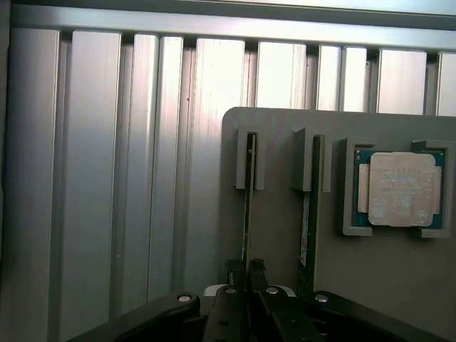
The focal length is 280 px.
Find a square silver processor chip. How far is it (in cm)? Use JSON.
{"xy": [404, 178], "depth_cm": 16.1}
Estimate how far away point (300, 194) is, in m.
0.174
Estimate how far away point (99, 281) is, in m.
0.180
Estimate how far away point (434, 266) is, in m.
0.176
